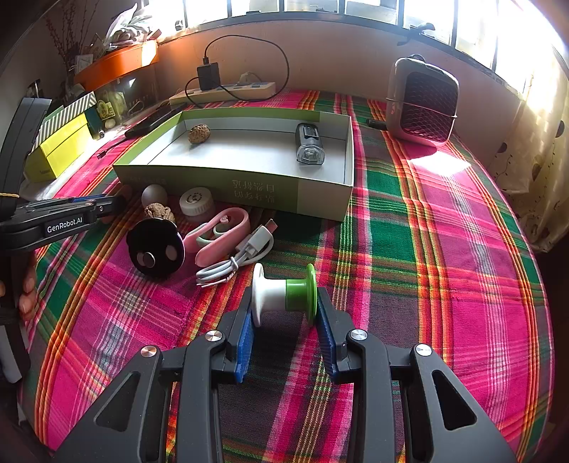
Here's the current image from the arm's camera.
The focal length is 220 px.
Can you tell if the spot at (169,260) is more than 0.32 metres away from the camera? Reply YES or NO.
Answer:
NO
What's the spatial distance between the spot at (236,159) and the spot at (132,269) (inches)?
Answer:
6.0 inches
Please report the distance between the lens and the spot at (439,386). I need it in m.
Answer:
0.047 metres
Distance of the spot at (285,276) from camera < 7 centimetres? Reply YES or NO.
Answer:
NO
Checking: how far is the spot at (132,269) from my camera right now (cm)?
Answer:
13.9 centimetres
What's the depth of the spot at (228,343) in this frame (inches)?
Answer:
2.9 inches
